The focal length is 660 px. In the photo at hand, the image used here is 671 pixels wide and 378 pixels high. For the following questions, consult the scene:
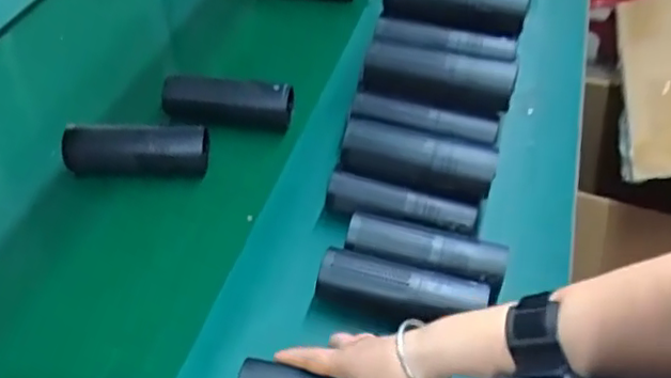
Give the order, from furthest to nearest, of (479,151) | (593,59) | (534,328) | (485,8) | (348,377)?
1. (593,59)
2. (485,8)
3. (479,151)
4. (348,377)
5. (534,328)

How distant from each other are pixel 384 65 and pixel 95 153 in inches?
14.03

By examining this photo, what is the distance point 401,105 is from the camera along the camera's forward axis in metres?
0.728

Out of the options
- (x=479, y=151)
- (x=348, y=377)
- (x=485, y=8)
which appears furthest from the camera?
(x=485, y=8)

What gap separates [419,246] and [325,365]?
0.614ft

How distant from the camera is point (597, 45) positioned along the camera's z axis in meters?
2.315

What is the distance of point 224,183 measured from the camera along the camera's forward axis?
0.880 meters

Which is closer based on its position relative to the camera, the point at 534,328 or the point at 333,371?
the point at 534,328

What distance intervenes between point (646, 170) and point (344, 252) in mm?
628

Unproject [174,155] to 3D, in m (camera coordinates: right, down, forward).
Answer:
(-0.189, -0.040, 0.772)

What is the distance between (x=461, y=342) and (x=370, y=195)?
286 mm

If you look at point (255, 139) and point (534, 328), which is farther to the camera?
point (255, 139)

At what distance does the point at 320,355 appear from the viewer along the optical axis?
1.777 ft

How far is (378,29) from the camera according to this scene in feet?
2.482

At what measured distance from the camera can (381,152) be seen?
711 mm

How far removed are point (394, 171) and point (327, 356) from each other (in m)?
0.245

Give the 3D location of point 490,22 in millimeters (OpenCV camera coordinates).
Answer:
(185, -198, 781)

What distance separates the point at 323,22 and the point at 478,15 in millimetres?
465

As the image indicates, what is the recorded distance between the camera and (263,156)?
0.860 meters

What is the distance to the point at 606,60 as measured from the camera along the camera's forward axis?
2265 mm

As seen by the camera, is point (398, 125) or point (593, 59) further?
point (593, 59)

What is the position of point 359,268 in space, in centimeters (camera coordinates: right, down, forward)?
(2.3, 7.8, 64.1)

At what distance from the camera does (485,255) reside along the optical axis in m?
0.658
